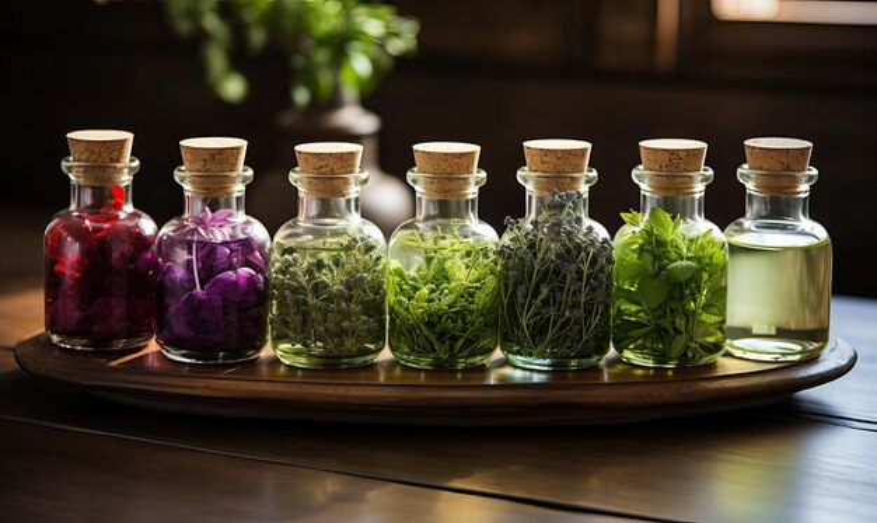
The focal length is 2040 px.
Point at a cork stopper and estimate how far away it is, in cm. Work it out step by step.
Location: (778, 164)
Edges: (743, 145), (807, 184)
Apparent size = √((807 - 743)² + (184 - 145)²) = 75 px
True size ≈ 3.7 cm
Distance from the camera = focal length · true size / apparent size = 2040 · 3.7 / 75 = 100.6 cm
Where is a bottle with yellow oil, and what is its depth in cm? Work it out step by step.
Location: (778, 258)
Edges: (778, 138), (778, 359)
Apparent size = 359 - 138 = 221 px
True size ≈ 10.9 cm
Distance from the camera = focal length · true size / apparent size = 2040 · 10.9 / 221 = 100.6 cm
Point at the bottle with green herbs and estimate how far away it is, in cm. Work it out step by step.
Location: (556, 264)
Edges: (554, 368), (556, 140)
Apparent size = √((556 - 554)² + (368 - 140)²) = 228 px
True size ≈ 10.9 cm
Distance from the camera = focal length · true size / apparent size = 2040 · 10.9 / 228 = 97.5 cm
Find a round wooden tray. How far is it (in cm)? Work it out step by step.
Location: (429, 390)
Edges: (16, 355), (849, 369)
Apparent size = √((849 - 16)² + (369 - 355)²) = 833 px
True size ≈ 39.8 cm
Distance from the camera = focal length · true size / apparent size = 2040 · 39.8 / 833 = 97.5 cm
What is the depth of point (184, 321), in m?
0.993
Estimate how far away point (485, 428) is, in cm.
97.5
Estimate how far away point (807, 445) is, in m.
0.952
